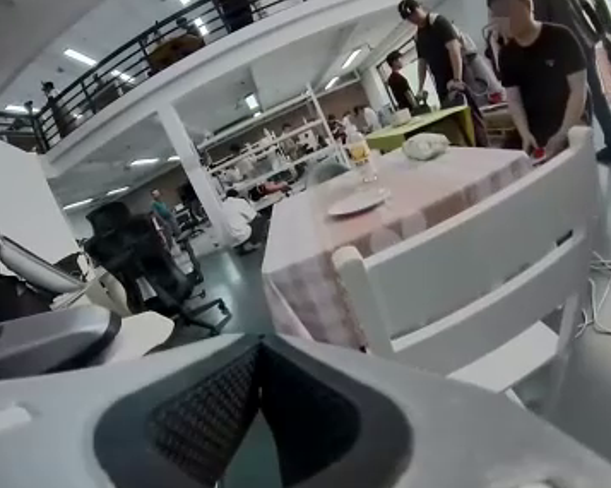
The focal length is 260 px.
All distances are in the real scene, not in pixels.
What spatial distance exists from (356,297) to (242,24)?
4210 millimetres

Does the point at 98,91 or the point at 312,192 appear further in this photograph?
the point at 98,91

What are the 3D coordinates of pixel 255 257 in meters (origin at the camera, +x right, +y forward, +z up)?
(-0.561, 2.920, -0.164)

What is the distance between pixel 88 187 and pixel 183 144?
2909 millimetres

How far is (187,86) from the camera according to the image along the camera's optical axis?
112.45 inches

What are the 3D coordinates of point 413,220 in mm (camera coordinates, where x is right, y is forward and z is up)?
(223, 524, 45)

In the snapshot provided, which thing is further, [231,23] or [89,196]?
[89,196]

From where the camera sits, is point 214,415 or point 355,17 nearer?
point 214,415

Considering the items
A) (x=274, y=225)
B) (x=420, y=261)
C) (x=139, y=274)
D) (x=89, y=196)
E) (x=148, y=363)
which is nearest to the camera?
(x=148, y=363)

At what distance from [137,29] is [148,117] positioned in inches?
74.37

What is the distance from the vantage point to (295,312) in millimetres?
589

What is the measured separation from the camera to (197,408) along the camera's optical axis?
0.066m

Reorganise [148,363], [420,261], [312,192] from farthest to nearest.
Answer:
[312,192], [420,261], [148,363]

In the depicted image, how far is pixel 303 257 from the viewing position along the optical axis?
1.787ft

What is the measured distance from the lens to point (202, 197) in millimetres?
3344

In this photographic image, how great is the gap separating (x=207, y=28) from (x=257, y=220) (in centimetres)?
300.5

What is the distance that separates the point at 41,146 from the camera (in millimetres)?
2826

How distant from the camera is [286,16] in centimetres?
268.8

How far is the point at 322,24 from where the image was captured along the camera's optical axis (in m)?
2.844

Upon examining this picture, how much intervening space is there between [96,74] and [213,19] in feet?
7.026

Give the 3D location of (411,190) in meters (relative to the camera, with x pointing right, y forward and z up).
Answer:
(0.264, 0.619, 0.124)

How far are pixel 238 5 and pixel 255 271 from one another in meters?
3.746

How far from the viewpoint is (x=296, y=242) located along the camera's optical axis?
0.638 m
